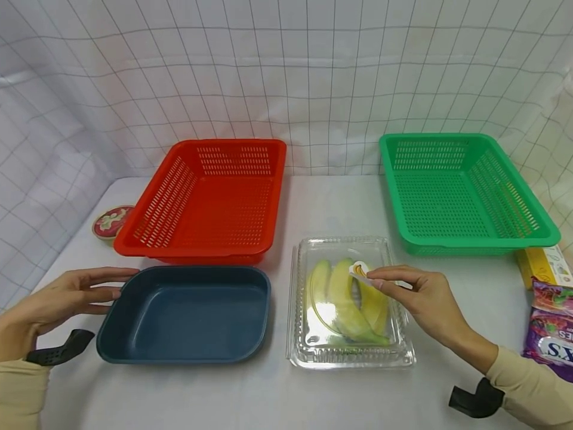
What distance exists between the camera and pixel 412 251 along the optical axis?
1.761 ft

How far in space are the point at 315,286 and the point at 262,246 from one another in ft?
0.386

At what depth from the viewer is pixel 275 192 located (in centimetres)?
56.2

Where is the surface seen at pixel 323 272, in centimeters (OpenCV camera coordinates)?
(6.6, 11.3, 49.9)

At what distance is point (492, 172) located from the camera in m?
0.594

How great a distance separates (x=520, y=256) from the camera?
508 mm

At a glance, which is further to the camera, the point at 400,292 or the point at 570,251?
the point at 570,251

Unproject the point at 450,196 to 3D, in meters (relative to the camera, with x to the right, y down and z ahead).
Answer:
(0.389, -0.049, 0.640)

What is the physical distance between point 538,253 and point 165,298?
2.196 feet

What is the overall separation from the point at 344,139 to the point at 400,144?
0.134m

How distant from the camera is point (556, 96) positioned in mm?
472

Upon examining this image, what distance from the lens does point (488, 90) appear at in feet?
1.768

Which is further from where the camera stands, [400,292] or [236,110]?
[236,110]

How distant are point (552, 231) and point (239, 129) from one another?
64.7cm

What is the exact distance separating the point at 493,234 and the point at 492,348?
35.3 centimetres

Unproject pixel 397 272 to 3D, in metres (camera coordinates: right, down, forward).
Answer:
(0.148, 0.085, 0.368)

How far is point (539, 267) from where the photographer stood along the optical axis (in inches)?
18.25

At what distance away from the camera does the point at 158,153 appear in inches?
28.67

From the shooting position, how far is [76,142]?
675 millimetres

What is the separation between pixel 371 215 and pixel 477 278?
9.65 inches
